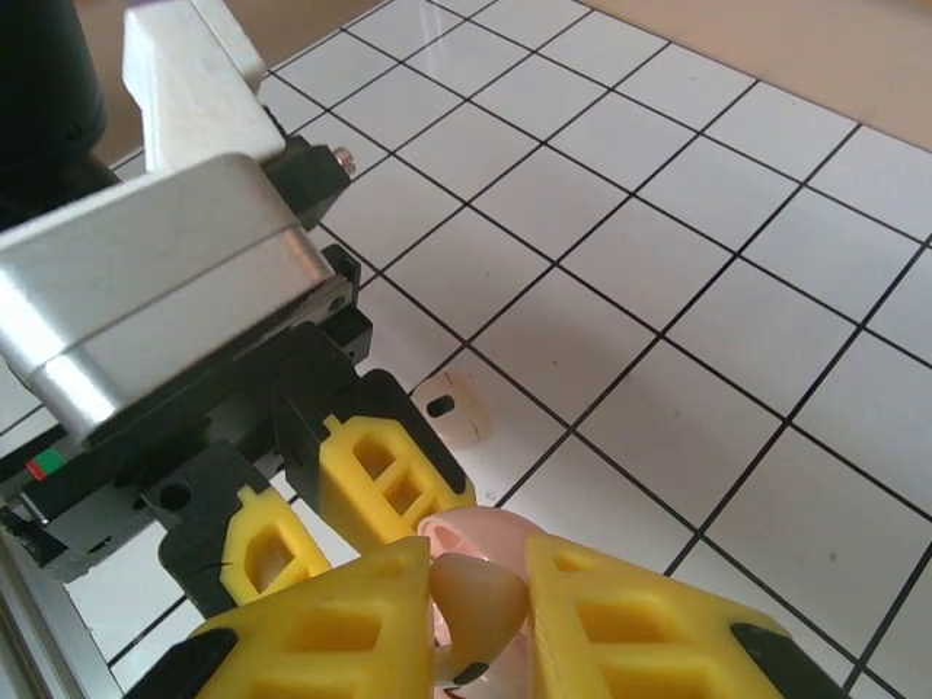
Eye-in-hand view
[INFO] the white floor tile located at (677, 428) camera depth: 38 cm
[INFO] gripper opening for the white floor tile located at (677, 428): 9 cm
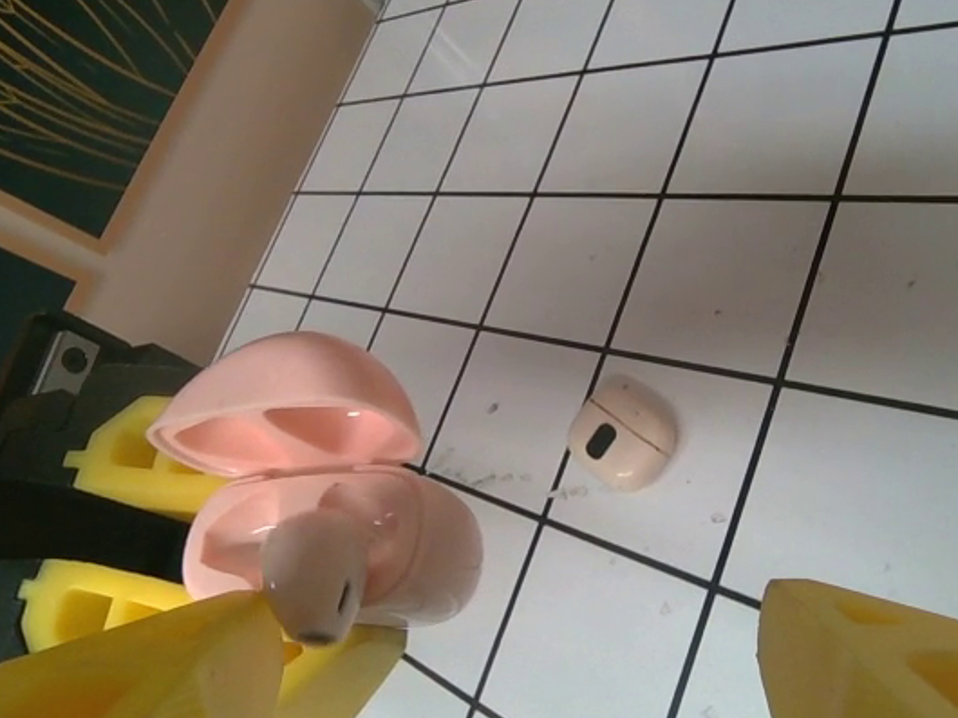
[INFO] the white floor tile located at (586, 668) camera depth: 34 cm
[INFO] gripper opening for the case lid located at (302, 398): 2 cm
